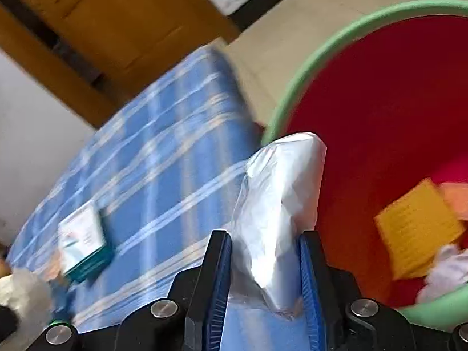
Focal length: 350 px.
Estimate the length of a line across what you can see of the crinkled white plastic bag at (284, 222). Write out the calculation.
Real span ~ 3.0 cm
Endpoints: (234, 214), (314, 227)
Span in pixels = sqrt((314 - 234)**2 + (227 - 214)**2) = 81 px
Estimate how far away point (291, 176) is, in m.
0.12
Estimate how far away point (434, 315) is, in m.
0.13
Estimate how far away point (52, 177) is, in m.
1.94
